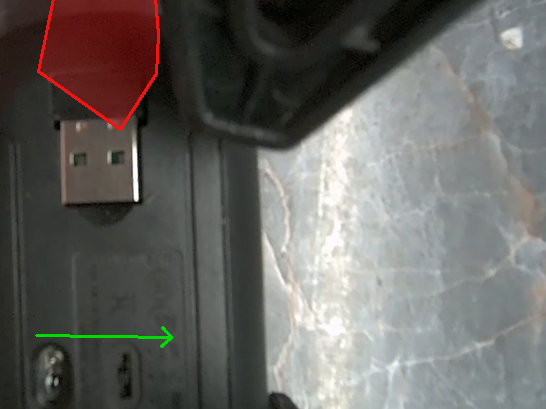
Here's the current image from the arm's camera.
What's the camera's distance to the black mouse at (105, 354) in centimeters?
About 7.0 cm
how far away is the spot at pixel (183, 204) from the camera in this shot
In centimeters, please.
About 7.2 cm
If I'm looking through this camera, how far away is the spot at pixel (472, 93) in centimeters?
About 12.1 cm
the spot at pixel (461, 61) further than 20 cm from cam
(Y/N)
N
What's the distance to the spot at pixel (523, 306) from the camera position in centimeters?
About 12.4 cm
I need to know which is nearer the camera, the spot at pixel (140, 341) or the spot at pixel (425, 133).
The spot at pixel (140, 341)
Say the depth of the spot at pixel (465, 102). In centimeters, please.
About 12.1 cm
